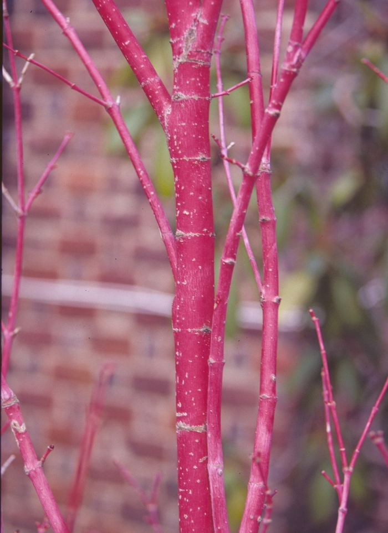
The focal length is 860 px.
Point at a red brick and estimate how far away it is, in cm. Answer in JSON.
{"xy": [76, 311], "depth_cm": 190.8}
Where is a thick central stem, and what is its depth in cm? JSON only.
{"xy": [193, 267], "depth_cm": 74.1}
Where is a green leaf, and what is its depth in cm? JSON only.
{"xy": [162, 168], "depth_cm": 132.3}
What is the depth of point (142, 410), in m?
1.89
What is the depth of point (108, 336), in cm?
190.1
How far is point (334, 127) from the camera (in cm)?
174.0
